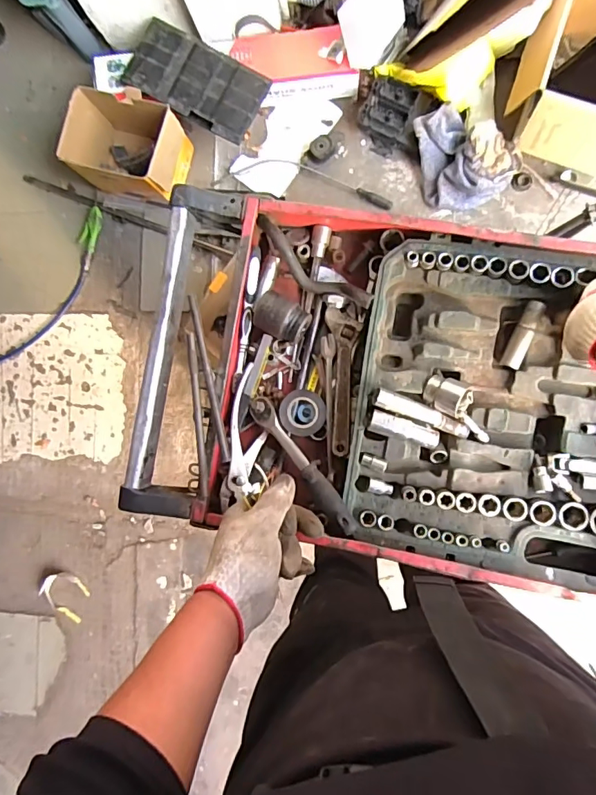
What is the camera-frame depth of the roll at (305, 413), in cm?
59.2
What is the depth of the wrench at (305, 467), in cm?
57.4
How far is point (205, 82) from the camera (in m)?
1.208
